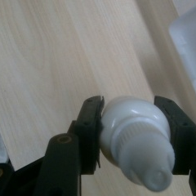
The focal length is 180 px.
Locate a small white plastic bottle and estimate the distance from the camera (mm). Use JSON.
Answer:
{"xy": [136, 141], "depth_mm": 63}

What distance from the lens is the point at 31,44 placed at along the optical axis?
0.18 metres

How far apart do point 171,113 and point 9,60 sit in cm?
16.7

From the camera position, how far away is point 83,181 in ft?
0.59

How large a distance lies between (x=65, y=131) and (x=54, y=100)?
1.31 inches

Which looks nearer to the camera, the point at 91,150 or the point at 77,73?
the point at 91,150

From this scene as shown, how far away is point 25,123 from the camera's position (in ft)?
0.60

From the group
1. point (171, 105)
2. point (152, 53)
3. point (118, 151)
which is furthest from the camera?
point (152, 53)

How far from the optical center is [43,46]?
0.601 ft

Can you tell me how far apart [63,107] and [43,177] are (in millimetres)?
130

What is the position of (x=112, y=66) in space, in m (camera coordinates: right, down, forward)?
(0.015, -0.032, 0.179)

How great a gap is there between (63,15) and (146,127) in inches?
6.23

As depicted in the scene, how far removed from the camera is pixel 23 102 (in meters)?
0.18

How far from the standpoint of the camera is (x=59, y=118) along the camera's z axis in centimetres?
18.2

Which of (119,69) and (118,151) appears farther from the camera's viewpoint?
(119,69)

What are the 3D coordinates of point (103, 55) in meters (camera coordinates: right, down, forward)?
(0.006, -0.043, 0.180)

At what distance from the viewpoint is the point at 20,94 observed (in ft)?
0.60

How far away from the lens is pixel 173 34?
125mm
